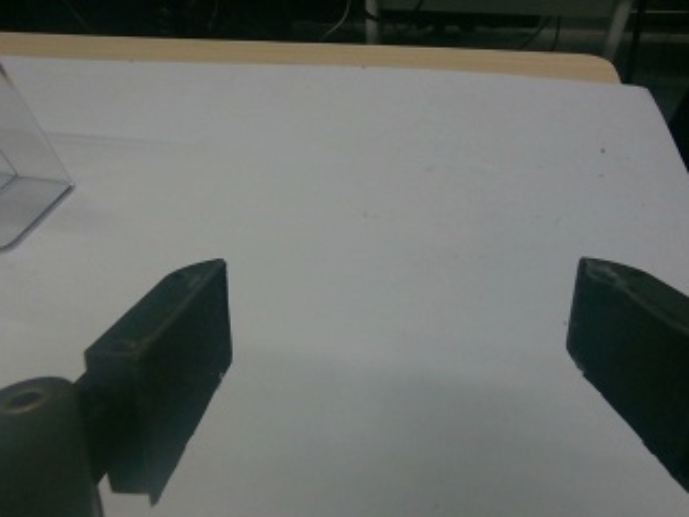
Question: Distance between the surface at (125, 91) and the surface at (102, 285) please
(Unit: inches)
Answer: 8.0

Question: depth of the surface at (657, 184)
(Unit: inches)
Answer: 9.5

Question: depth check: the surface at (270, 263) vs the surface at (614, 347), which is farther
Answer: surface at (270, 263)

